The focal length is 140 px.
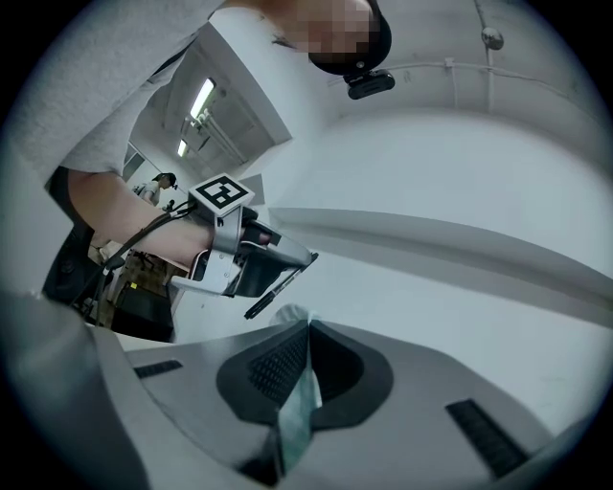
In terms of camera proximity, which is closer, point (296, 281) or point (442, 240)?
point (442, 240)

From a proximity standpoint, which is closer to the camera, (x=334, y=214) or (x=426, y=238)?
(x=426, y=238)

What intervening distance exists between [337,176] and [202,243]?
777 millimetres

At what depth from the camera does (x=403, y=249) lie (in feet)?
1.829

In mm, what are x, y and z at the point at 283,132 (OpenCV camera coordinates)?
(-238, -1017, 1090)

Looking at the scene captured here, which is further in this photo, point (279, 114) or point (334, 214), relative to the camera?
point (279, 114)

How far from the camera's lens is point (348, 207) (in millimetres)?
614

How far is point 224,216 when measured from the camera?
151 mm

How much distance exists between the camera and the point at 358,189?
629 millimetres

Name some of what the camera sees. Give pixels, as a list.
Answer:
- pen (273,291)
- pencil pouch (295,422)

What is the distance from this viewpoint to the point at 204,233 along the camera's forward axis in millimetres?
156

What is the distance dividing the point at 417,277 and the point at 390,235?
222 millimetres

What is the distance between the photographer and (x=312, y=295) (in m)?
0.652

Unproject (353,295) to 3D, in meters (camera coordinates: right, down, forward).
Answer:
(0.182, 0.204, 0.566)

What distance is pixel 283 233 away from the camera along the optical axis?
0.998 metres

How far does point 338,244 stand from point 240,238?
60.7cm

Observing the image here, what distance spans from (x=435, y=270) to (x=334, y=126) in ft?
5.339

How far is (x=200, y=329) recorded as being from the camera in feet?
2.416
